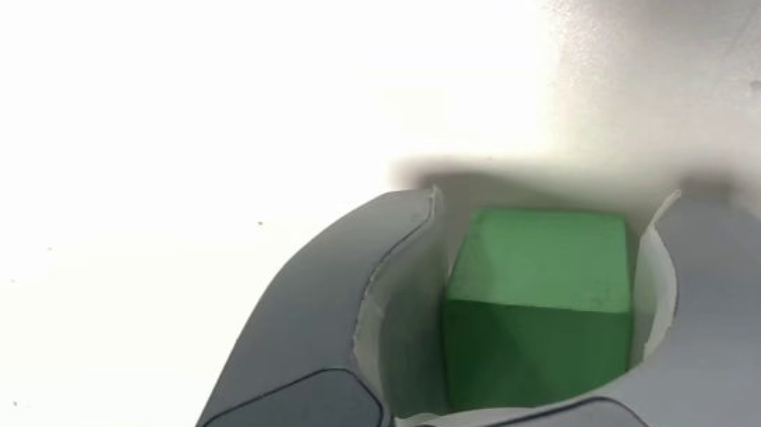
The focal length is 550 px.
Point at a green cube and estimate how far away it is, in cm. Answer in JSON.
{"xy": [538, 307], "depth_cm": 11.0}
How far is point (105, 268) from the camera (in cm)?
19.9
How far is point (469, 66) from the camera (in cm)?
12.8
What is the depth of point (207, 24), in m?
0.14
